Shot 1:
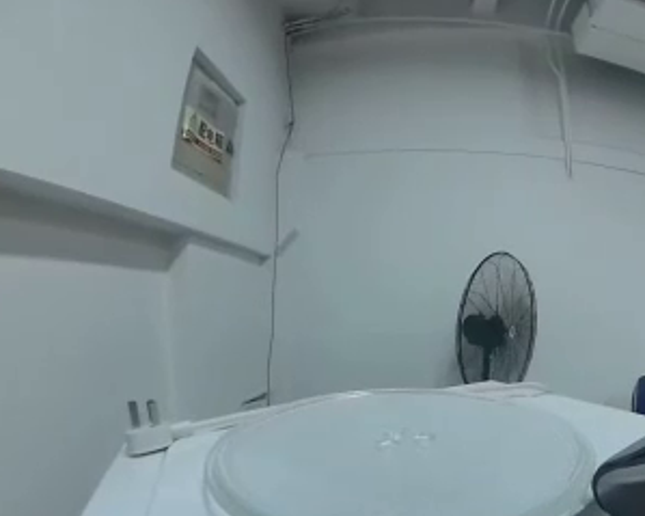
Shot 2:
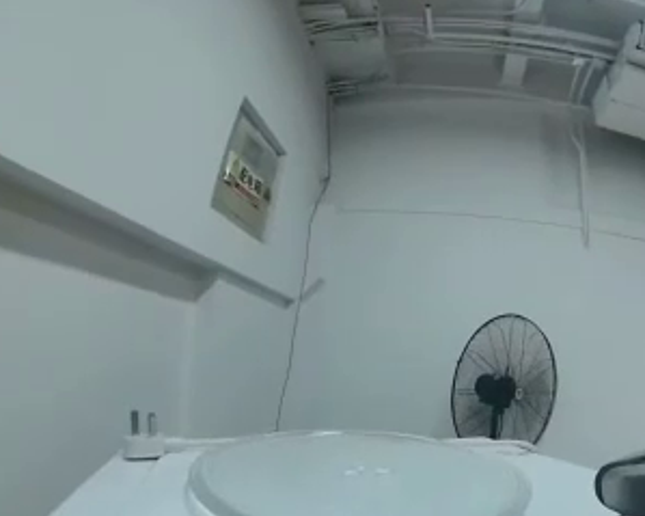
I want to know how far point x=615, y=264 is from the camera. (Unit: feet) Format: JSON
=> {"value_ft": 5.0}
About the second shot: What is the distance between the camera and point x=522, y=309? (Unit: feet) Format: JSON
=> {"value_ft": 5.4}
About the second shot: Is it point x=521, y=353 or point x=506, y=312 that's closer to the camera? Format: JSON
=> {"value": "point x=521, y=353"}
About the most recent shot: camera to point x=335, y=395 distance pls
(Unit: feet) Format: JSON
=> {"value_ft": 5.9}
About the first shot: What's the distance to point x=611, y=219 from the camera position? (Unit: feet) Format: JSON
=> {"value_ft": 5.1}
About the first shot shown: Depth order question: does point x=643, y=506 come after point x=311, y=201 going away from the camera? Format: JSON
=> {"value": false}
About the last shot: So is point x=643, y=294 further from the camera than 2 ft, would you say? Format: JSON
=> {"value": true}
